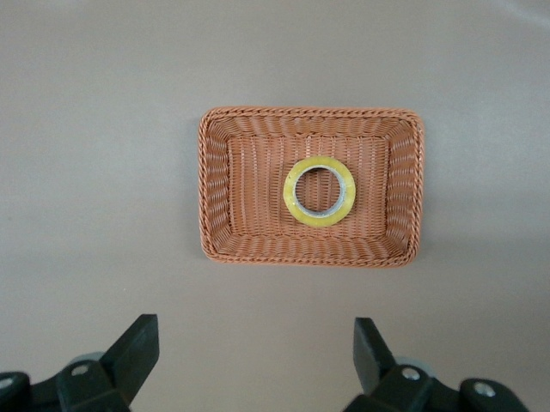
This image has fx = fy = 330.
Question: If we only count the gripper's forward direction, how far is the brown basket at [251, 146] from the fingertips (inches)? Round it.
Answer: 17 inches

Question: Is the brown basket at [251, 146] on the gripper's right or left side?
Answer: left

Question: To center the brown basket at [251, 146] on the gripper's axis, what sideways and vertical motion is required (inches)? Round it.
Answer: left by 1 inch, up by 5 inches

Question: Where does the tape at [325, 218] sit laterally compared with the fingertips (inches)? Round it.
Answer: right by 3 inches

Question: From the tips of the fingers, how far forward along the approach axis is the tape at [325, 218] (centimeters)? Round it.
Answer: 38 centimeters

